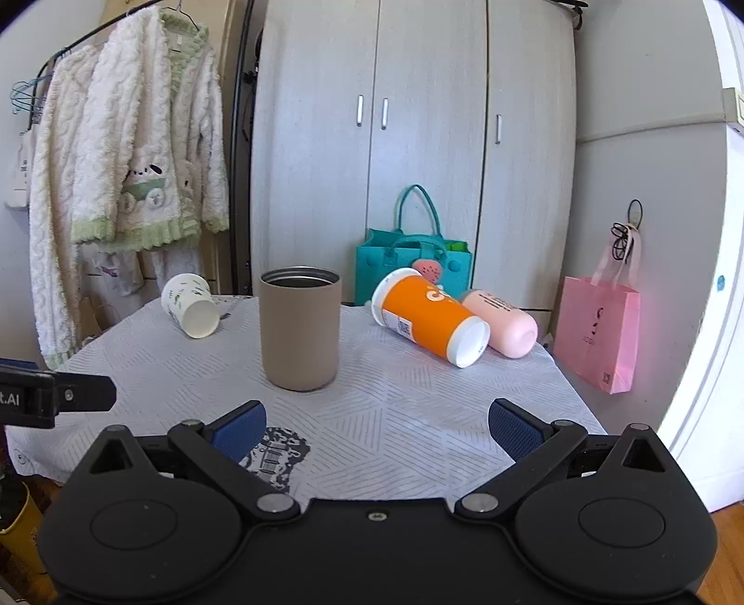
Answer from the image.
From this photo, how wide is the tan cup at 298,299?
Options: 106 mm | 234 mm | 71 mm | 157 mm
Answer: 71 mm
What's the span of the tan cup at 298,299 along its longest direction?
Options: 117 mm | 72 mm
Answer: 117 mm
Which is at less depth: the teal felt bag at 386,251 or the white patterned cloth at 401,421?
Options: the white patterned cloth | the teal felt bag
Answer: the white patterned cloth
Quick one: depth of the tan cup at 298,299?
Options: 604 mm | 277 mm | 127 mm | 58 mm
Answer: 277 mm
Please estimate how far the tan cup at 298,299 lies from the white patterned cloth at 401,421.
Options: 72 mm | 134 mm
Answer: 134 mm
